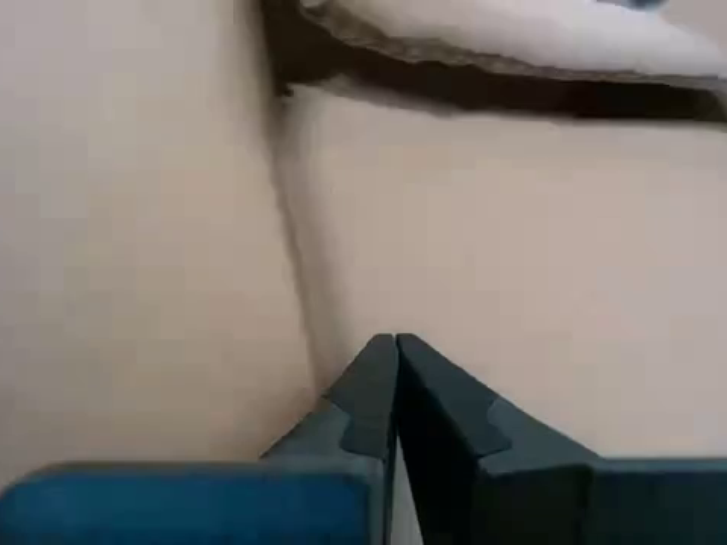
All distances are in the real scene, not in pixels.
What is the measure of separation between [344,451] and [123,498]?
29 mm

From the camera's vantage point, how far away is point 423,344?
0.317 ft

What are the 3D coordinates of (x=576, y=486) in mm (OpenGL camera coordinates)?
(16, -16, -37)

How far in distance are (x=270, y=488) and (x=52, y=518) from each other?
0.016 meters

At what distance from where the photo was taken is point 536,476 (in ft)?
0.143

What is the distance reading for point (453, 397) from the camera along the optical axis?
0.073 metres

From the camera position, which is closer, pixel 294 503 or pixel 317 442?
pixel 294 503

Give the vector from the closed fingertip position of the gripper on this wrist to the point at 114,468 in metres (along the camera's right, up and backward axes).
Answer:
(-0.025, 0.005, 0.077)

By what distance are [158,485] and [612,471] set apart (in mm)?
31

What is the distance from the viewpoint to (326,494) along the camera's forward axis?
3.3 cm

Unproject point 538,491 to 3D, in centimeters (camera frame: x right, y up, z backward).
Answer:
(1.5, -1.9, -4.3)

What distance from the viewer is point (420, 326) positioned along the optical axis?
5.33 inches

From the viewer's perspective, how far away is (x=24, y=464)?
9.9 centimetres

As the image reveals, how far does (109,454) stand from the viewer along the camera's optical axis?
105mm

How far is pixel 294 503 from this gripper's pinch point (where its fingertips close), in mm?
77

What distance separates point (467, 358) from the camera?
137 millimetres

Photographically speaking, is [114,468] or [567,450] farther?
[567,450]

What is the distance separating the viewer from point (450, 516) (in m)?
0.067

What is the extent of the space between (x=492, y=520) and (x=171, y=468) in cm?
3.6

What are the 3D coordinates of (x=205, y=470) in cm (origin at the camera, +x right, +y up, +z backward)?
(-1.1, -1.4, -3.3)
